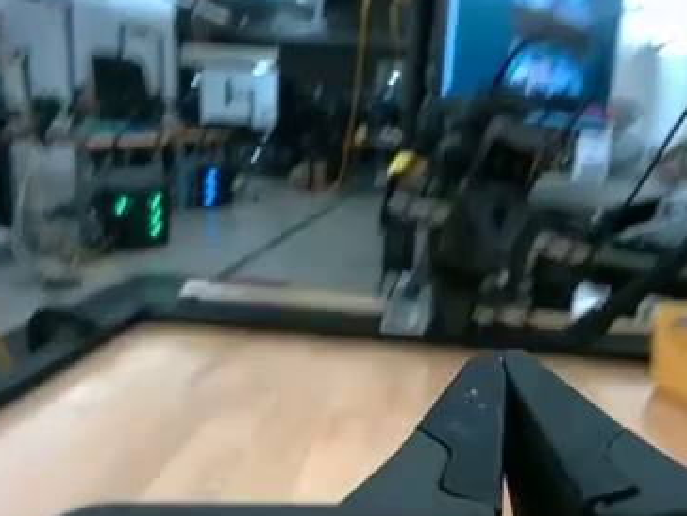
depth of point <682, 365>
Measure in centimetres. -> The camera is 54.4 centimetres from point <682, 365>.
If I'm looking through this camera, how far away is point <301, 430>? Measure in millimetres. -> Around 501 millimetres.
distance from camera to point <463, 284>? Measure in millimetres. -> 695 millimetres or so.
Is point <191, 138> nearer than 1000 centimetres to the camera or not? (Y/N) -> Y
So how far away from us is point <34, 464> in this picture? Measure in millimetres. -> The camera is 449 millimetres from point <34, 464>.
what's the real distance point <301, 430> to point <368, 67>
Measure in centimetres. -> It comes to 591.3 centimetres.
